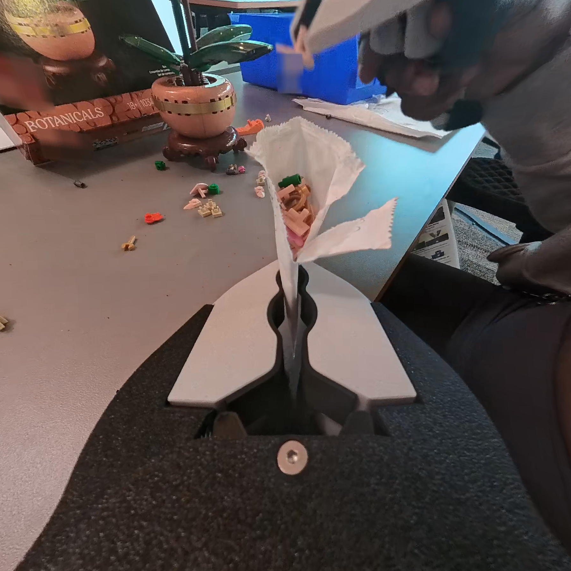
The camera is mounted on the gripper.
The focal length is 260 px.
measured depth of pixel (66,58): 248 mm
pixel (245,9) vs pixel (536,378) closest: pixel (536,378)
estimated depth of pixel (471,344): 255 mm
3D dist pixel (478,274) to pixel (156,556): 1420 mm
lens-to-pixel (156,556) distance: 41 mm
